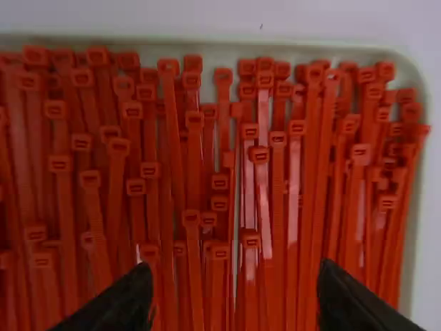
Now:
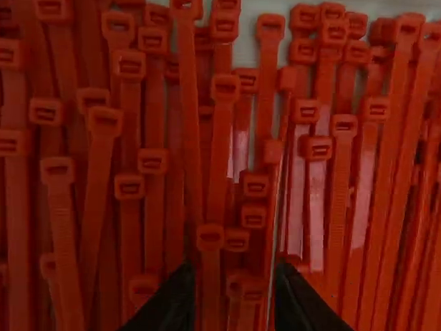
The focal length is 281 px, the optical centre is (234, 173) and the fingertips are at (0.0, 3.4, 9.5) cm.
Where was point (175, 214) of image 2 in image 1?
[166, 203]
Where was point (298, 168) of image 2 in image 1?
[249, 168]
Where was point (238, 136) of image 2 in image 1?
[206, 149]
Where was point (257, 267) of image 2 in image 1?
[224, 236]
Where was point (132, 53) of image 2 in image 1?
[133, 103]
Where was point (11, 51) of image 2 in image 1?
[59, 108]
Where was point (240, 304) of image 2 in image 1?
[213, 261]
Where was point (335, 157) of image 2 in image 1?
[273, 160]
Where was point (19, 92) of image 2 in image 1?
[64, 131]
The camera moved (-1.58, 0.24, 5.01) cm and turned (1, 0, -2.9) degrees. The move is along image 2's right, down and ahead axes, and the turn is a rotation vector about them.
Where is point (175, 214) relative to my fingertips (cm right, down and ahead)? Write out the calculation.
In image 1: (166, 203)
Lens distortion: small, but the shift is too small to rely on once the turn is undone
Estimated depth ~ 9.6 cm
Right of the camera = (x - centre x) * depth / focal length = (175 - 234) * 9.6 / 281 = -2.0 cm
Down from the camera = (y - centre y) * depth / focal length = (214 - 173) * 9.6 / 281 = 1.4 cm
From the fingertips = (right, down, depth) - fingertips = (-2.0, 1.4, 9.6) - (0.0, 3.4, 9.5) = (-2.0, -2.0, 0.1) cm
Would closing now pinch that exact spot? maybe
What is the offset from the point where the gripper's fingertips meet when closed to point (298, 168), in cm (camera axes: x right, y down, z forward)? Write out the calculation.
In image 1: (249, 168)
Lens distortion: small
Without the rotation = (249, 168) rotated by (-1, 0, 2.9) degrees = (249, 174)
Shift in x = 249 - 298 = -49 px
Pixels from centre = 249 - 234 = 15 px
Depth = (focal length * move right - pixels from centre * move ahead) / shift = (281 * (-1.58) - 15 * 5.01) / (-49) = (-443.98 - 75.15) / (-49) = -519.13 / (-49) = 10.6 cm
Right of the camera = (x - centre x) * depth / focal length = (298 - 234) * 10.6 / 281 = 2.4 cm
Down from the camera = (y - centre y) * depth / focal length = (168 - 173) * 10.6 / 281 = -0.2 cm
From the fingertips = (right, down, depth) - fingertips = (2.4, -0.2, 10.6) - (0.0, 3.4, 9.5) = (2.4, -3.6, 1.1) cm
Would closing now pinch that exact spot? no
